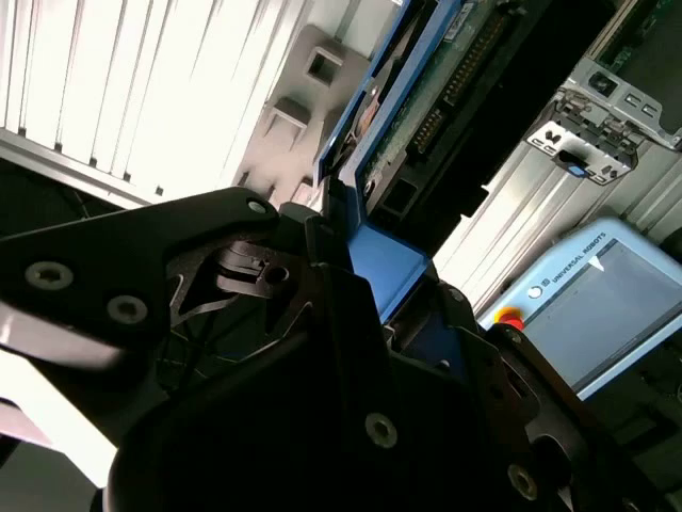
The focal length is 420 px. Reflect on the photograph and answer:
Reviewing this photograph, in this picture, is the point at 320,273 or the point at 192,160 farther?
the point at 192,160

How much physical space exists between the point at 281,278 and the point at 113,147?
456mm

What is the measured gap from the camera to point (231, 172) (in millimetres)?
492

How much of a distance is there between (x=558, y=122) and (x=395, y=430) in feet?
1.095

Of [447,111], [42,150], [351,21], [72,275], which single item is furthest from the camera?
[42,150]

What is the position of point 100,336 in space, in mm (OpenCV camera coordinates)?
(-35, 12, 62)

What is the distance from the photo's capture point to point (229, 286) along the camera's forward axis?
0.108 metres

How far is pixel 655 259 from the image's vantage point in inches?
19.79

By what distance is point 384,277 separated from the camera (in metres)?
0.132

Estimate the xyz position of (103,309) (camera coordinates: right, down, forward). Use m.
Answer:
(-0.037, 0.009, 0.065)

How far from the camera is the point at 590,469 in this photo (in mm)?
92

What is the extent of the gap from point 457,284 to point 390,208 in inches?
18.13

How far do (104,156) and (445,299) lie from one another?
1.596ft

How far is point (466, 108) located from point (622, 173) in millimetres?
306

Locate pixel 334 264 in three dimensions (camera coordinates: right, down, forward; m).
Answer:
(-0.001, 0.002, 0.104)

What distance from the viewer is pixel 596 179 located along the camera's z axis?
0.362 meters

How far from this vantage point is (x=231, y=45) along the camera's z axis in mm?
424

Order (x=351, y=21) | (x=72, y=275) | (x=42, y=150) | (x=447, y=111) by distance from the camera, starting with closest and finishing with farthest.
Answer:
(x=72, y=275), (x=447, y=111), (x=351, y=21), (x=42, y=150)

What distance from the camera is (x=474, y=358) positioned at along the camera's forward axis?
97mm

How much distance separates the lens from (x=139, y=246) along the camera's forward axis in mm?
79

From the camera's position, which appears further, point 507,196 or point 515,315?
point 515,315

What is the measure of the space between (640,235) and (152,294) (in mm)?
574

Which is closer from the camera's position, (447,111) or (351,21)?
(447,111)
